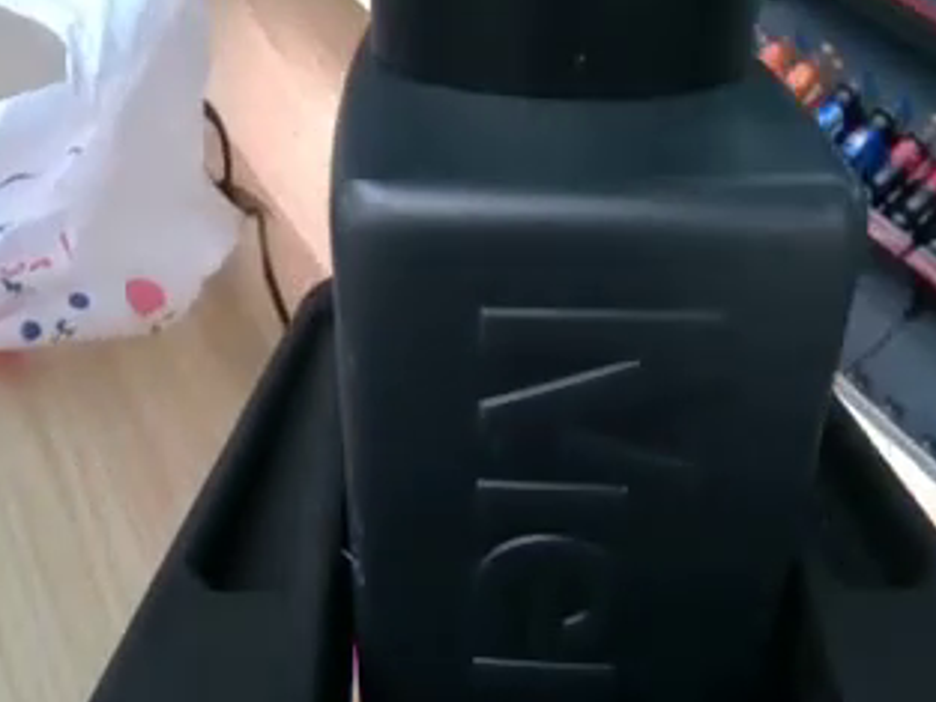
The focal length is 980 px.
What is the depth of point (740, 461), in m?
0.072
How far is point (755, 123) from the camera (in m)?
0.069
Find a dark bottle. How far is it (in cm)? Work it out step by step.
Position in the image: (602, 216)
Edges: (336, 315), (844, 315)
Size in pixels = 844 - 336 = 508 px
Actual size ≈ 3.4 cm
Distance = focal length · actual size / size in pixels = 980 · 3.4 / 508 = 6.6 cm
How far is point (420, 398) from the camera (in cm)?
6.9
